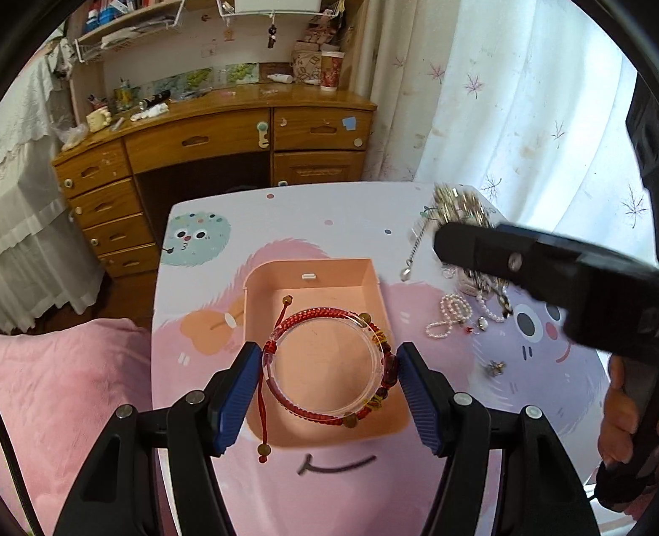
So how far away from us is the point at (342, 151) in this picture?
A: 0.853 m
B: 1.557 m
A
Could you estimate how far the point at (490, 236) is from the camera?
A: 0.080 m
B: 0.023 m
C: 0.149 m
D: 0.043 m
A
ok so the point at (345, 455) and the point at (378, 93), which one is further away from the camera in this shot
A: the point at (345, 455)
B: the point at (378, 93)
B
